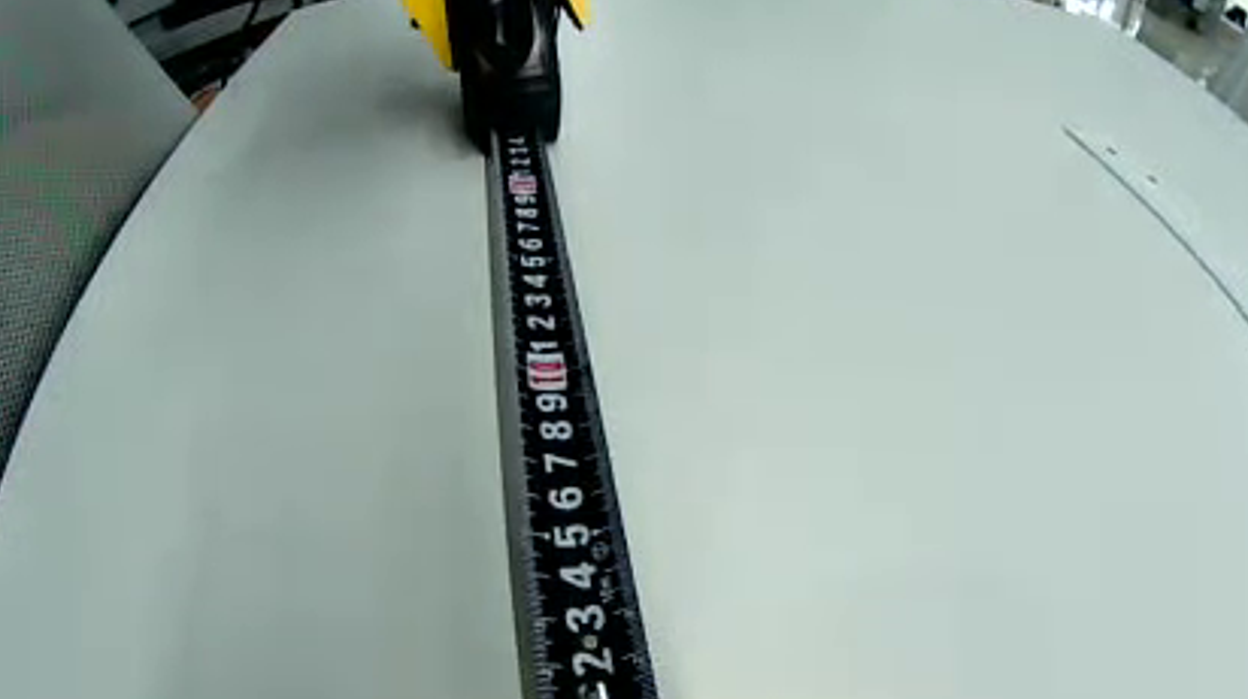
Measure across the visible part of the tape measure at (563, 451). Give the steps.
Physical size ≈ 2.4 cm
Edges: (505, 463), (603, 444)
Size in pixels = √((603 − 505)² + (463 − 444)²) = 100 px
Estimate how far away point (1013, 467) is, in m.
0.161
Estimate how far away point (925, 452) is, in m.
0.165
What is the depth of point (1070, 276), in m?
0.214
